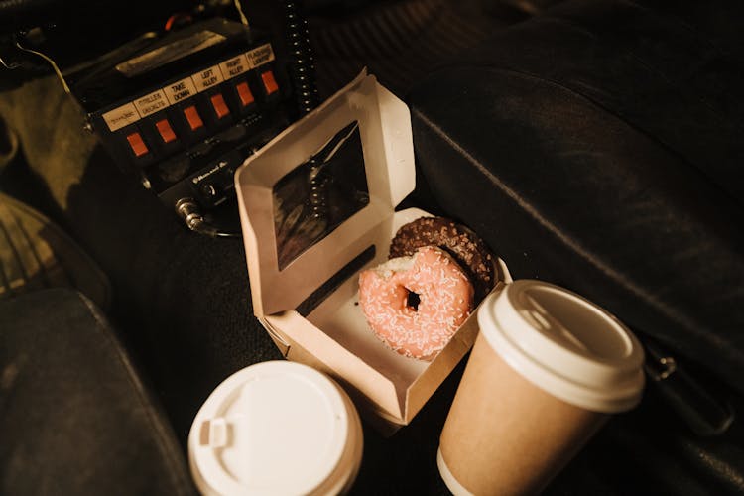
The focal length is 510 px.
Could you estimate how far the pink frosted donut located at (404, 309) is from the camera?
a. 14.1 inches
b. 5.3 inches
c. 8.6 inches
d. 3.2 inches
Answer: a. 14.1 inches
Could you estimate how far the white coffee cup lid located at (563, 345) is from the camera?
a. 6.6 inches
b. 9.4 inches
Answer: b. 9.4 inches
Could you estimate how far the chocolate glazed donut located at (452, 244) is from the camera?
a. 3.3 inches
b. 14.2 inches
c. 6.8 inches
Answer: b. 14.2 inches
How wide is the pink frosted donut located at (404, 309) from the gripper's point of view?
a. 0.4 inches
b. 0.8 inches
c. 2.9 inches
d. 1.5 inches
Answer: c. 2.9 inches
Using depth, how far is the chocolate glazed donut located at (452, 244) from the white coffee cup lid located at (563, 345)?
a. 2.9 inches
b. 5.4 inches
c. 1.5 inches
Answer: b. 5.4 inches
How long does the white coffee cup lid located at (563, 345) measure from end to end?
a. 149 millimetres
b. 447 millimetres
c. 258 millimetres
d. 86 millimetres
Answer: d. 86 millimetres
